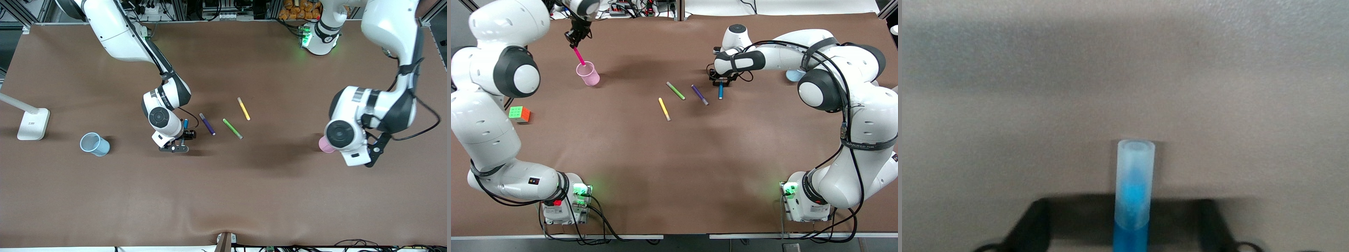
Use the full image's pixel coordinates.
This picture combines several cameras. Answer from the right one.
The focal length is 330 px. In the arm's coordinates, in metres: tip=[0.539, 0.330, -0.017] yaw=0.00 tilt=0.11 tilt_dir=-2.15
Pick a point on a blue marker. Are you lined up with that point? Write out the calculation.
Blue marker: at (1132, 227)
Going straight down, the gripper lands at: (1124, 211)
Gap right in the picture ≈ 0.007 m
Gap up in the picture ≈ 0.007 m (as if seen from straight overhead; perspective puts the point's pixel below the landing spot)
Picture right, in the arm's axes = (cos(yaw), sin(yaw)) = (cos(0.00), sin(0.00)) = (1.000, 0.000)
Picture up, in the arm's axes = (-sin(yaw), cos(yaw)) = (0.000, 1.000)
Move = gap right · picture right + gap up · picture up = 0.007 · (1.000, 0.000) + 0.007 · (0.000, 1.000) = (0.007, 0.007) m
New position = tip + move = (0.539, 0.330) + (0.007, 0.007) = (0.546, 0.337) m
Distance to move = √(0.007² + 0.007²) = 0.010 m
Lined up (within 0.02 m)? 0.010 < 0.02, so yes
